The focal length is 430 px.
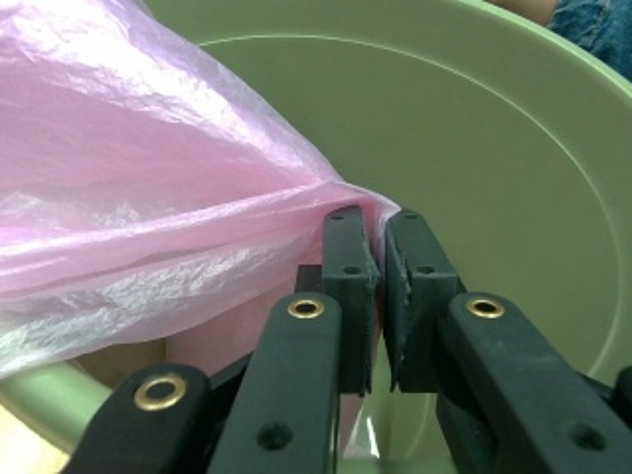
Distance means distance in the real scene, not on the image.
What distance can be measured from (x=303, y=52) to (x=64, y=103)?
131 millimetres

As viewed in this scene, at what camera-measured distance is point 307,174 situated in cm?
12.7

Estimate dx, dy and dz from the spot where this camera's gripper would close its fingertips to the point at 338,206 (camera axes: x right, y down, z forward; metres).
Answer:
(-0.009, -0.016, 0.005)

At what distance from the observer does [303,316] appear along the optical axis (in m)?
0.07

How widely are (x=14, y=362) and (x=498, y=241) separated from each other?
0.20 m

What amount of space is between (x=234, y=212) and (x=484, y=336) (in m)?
0.07

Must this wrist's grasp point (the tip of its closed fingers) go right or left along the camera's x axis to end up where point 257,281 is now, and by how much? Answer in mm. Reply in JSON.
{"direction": "left", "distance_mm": 32}

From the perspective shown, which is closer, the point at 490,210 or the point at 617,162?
the point at 617,162

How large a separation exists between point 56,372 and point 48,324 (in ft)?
0.04

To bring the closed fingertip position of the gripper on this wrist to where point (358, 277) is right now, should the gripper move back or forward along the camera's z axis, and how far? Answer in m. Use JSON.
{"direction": "back", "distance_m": 0.034}

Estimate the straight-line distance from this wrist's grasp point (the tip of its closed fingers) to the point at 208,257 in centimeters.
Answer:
4.5

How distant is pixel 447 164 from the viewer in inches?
8.77

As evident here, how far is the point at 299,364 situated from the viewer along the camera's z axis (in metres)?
0.06

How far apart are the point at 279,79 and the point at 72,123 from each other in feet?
0.41

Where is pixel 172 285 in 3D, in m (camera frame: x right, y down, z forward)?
(-0.038, 0.013, 0.115)

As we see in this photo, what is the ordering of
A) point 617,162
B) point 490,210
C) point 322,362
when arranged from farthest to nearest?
point 490,210
point 617,162
point 322,362

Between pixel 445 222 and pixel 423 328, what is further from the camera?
pixel 445 222

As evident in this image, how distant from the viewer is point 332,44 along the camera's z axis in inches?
8.60

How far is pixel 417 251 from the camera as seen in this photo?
0.09m

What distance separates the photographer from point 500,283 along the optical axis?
0.682ft

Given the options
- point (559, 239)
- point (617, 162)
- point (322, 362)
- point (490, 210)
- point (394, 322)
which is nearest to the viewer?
point (322, 362)

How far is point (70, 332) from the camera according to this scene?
0.325ft

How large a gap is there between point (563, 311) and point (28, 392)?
170 millimetres

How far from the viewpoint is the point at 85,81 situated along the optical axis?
0.12 m

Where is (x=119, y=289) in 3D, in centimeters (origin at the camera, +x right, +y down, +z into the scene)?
(-4.9, 1.3, 10.9)

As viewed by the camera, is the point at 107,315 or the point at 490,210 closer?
the point at 107,315

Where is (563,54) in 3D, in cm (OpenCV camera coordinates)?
(10.1, -7.4, 16.8)
